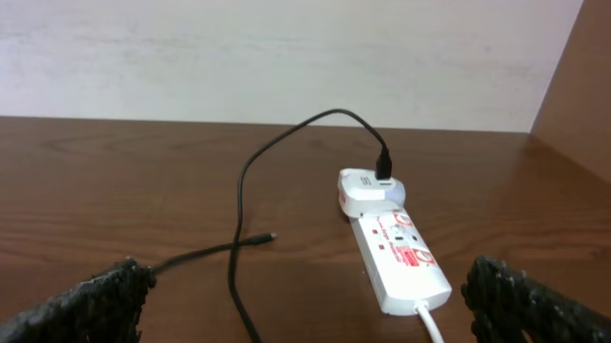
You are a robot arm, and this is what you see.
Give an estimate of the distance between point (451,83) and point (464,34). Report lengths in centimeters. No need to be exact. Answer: That's roughly 9 centimeters.
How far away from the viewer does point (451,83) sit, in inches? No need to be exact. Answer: It's roughly 24 inches from the lens.
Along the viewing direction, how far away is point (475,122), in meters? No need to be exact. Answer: About 0.66 meters from the camera.
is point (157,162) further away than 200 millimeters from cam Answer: Yes.
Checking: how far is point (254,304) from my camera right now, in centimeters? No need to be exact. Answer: Looks like 27 centimeters.
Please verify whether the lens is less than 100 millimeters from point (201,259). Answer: No.
